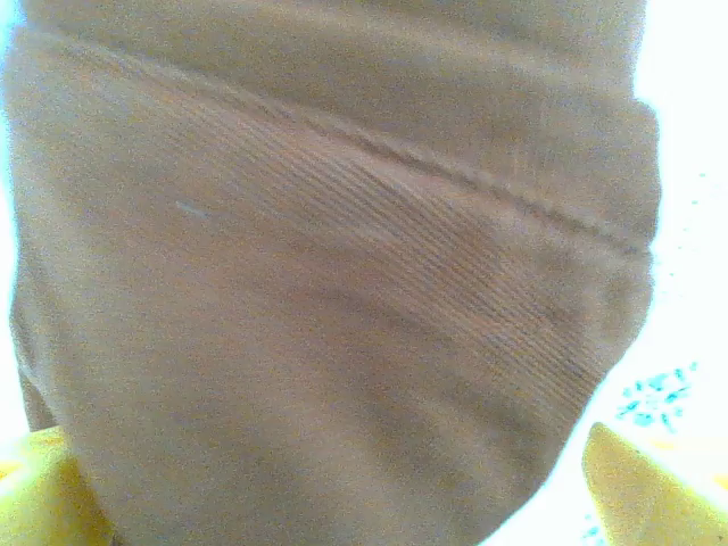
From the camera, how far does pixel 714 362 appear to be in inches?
20.59

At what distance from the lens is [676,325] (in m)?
0.53

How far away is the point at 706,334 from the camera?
526 millimetres

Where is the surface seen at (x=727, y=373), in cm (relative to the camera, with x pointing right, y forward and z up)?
(43.3, 51.6, -11.3)

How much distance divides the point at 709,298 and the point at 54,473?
654 mm

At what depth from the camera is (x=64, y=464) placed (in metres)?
0.07

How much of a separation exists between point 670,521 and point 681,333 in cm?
56.9

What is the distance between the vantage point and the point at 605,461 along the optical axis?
88 mm

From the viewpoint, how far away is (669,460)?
7.3cm

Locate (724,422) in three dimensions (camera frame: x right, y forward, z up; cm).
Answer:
(42.4, 51.1, -16.8)

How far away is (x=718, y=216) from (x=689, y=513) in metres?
0.60

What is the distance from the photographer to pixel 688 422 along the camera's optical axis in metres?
0.53

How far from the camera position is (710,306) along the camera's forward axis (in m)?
0.53
